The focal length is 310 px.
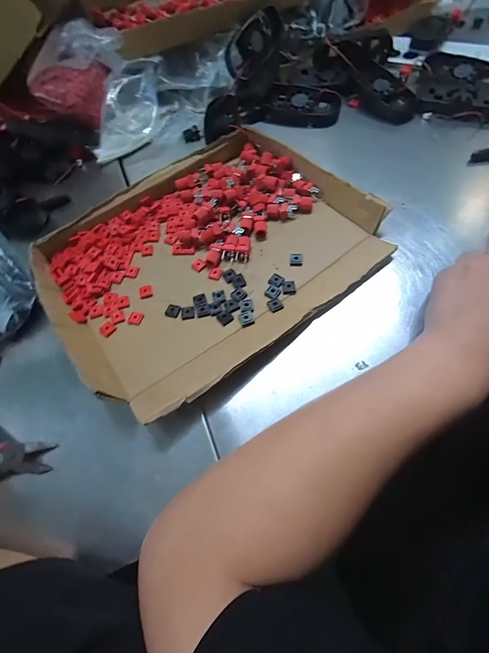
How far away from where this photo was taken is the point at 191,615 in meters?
0.148

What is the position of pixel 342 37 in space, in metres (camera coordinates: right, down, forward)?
(0.145, -0.424, 0.460)

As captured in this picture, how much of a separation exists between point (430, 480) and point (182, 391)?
0.471m

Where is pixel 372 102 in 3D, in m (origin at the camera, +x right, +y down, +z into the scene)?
(0.178, -0.312, 0.436)

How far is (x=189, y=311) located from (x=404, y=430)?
211 millimetres

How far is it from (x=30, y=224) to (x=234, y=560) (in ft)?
1.484

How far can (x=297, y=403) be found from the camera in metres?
0.675

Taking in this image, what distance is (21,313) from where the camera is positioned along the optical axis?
12.88 inches

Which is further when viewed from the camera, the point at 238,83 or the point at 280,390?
the point at 280,390

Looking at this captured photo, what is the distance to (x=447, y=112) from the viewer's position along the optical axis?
0.418 meters

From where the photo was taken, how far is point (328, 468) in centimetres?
20.1

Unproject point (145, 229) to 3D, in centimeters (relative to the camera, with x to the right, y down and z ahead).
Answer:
(-11.9, -11.7, 37.6)

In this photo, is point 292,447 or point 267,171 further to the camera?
point 267,171

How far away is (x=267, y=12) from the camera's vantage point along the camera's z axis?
45.3 cm

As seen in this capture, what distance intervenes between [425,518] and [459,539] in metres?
0.046

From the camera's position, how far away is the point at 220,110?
45.3 cm

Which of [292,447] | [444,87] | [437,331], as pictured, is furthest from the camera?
[444,87]

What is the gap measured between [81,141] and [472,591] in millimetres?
805

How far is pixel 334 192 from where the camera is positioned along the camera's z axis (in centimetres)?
35.9

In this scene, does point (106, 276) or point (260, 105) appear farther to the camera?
point (260, 105)

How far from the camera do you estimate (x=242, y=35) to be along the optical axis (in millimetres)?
444

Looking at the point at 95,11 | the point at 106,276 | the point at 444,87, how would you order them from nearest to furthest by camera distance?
the point at 106,276, the point at 444,87, the point at 95,11

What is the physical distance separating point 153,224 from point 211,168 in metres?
0.111
